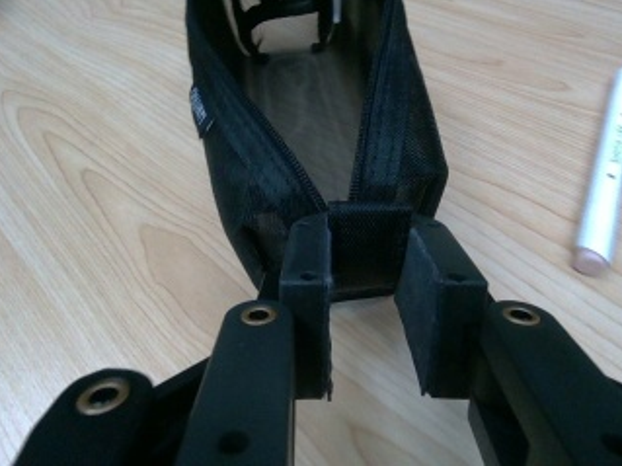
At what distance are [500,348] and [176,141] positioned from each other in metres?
0.209

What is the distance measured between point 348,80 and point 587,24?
18.0 centimetres

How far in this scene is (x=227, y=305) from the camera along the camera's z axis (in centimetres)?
16.8

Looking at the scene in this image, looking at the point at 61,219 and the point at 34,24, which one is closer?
the point at 61,219

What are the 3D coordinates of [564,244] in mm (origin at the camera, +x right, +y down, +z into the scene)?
(105, 5, 172)

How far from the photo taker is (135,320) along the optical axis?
16.7cm

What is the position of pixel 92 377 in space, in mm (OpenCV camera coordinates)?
(-32, 21, 63)

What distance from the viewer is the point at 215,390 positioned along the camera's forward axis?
5.7 centimetres

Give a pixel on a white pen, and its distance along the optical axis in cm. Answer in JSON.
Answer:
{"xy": [611, 164], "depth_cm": 18.1}

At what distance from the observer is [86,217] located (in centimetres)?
20.4

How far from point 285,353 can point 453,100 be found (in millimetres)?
216

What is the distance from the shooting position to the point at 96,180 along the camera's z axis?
22.0 centimetres

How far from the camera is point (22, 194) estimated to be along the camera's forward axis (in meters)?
0.218

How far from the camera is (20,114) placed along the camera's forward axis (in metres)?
0.264

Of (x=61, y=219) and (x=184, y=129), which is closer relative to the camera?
(x=61, y=219)

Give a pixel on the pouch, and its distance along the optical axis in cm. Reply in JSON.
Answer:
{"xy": [320, 125], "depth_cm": 22.8}

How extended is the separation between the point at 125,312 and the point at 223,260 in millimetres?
43

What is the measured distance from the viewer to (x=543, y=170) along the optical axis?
0.653 ft

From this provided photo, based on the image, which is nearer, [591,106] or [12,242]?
[12,242]
